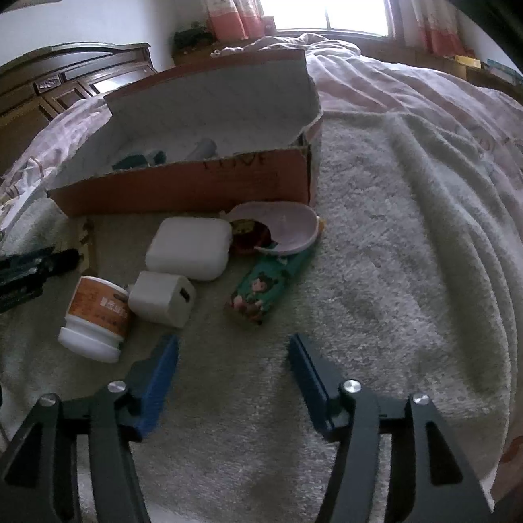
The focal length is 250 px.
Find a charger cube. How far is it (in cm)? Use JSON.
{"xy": [162, 298], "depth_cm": 12.7}
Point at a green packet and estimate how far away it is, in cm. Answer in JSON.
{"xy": [266, 288], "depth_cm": 13.1}
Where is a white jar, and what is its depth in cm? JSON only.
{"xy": [95, 318], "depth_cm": 12.0}
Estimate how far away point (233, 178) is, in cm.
15.0
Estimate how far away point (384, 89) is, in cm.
25.5
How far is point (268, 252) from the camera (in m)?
0.139
